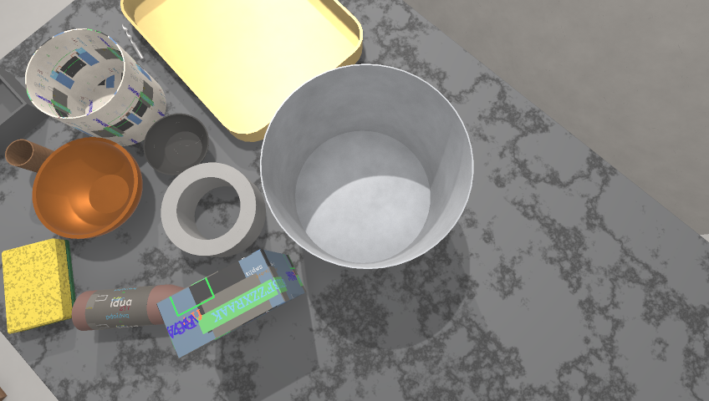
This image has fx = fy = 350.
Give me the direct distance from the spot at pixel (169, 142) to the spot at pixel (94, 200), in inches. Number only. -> 4.8
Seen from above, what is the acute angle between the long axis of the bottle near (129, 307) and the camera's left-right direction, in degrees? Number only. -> 5
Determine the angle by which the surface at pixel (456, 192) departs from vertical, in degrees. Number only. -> 2
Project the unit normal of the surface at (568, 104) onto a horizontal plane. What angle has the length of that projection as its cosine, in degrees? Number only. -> 0
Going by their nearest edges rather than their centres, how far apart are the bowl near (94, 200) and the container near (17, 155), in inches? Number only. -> 0.7
